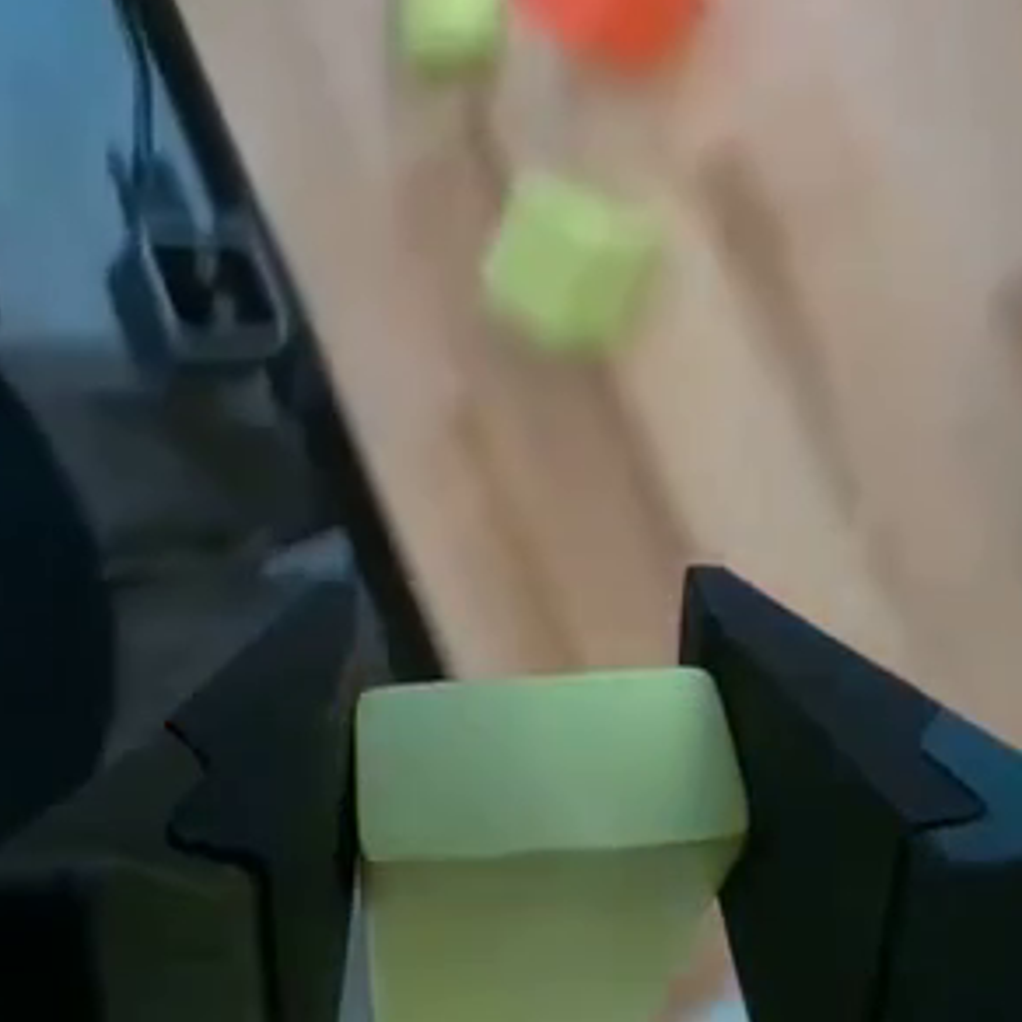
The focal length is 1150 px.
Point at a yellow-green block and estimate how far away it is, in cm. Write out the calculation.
Position in the image: (540, 799)
Edge pixels: (362, 880), (736, 854)
Size in the image = sqrt((736 - 362)**2 + (880 - 854)**2) = 375 px
Actual size ~ 2.8 cm
Depth = focal length * actual size / size in the image = 1150 * 2.8 / 375 = 8.6 cm
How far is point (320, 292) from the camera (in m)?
0.374
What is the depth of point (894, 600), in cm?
25.8
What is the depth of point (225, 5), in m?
0.402
